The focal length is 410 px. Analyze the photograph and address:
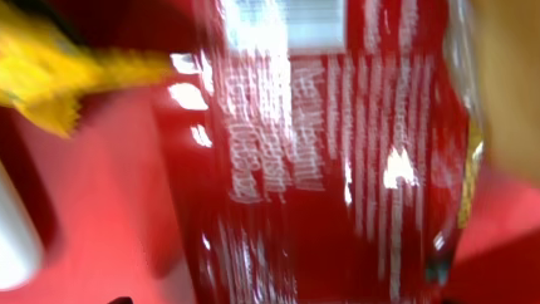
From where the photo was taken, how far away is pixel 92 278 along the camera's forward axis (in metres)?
0.109

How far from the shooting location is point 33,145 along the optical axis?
0.096 metres

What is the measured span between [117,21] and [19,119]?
32mm

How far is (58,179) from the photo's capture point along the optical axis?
0.099 m

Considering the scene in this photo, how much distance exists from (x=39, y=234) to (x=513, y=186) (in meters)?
0.124

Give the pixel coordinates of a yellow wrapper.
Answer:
[14,49]

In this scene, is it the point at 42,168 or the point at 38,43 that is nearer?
the point at 38,43

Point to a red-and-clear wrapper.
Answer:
(327, 173)

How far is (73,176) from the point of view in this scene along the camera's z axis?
3.89 inches

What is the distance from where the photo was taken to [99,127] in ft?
0.312

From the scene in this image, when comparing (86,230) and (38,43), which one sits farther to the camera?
(86,230)

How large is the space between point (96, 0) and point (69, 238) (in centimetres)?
5.8

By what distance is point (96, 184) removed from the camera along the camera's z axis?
10.0cm

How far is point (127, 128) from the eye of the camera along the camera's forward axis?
9.6 centimetres

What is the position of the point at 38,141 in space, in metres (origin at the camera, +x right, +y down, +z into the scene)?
(-0.053, -0.002, 0.095)

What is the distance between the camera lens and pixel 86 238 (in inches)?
4.13

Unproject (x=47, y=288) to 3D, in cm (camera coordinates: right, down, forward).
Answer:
(-6.0, 3.7, 11.0)
